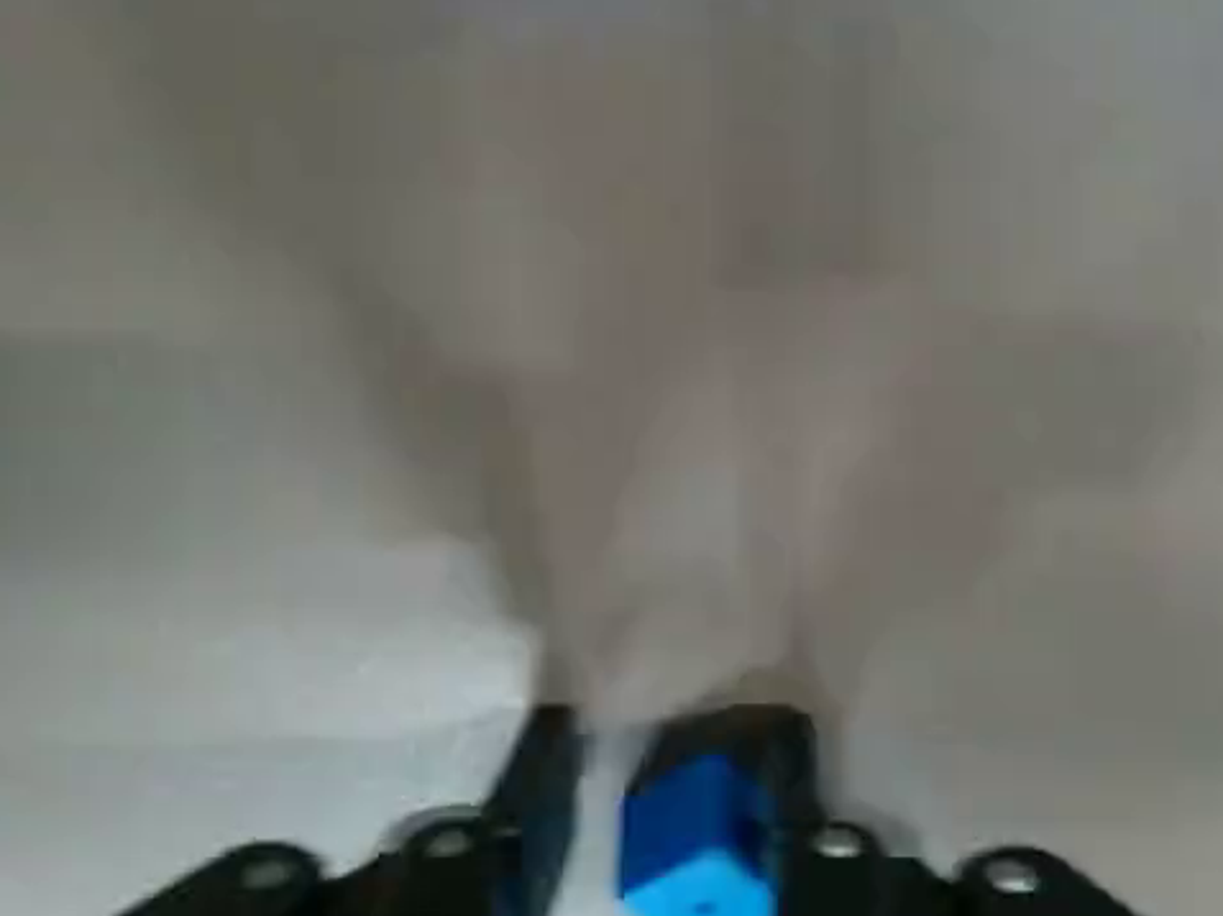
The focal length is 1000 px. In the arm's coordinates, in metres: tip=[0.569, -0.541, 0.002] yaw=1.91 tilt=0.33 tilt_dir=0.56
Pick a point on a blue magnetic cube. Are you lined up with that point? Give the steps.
Blue magnetic cube: pixel (697, 850)
Spot straight below the gripper: (678, 763)
Error right in the image: about 0.002 m
Error up in the image: about 0.005 m, ignoring height (the point only appears below the landing spot because of the viewpoint)
Image right, in the arm's axes = (cos(yaw), sin(yaw)) = (cos(1.91), sin(1.91)) = (-0.333, 0.943)
Image up, in the arm's axes = (-sin(yaw), cos(yaw)) = (-0.943, -0.333)
Move = error right * image right + error up * image up = 0.002 * (-0.333, 0.943) + 0.005 * (-0.943, -0.333) = (-0.005, 0.000) m
Target = tip + move = (0.569, -0.541) + (-0.005, 0.000) = (0.564, -0.541) m
Distance to move = sqrt((-0.005)^2 + 0.000^2) = 0.005 m
Lined up (within 0.02 m)? 0.005 < 0.02, so yes
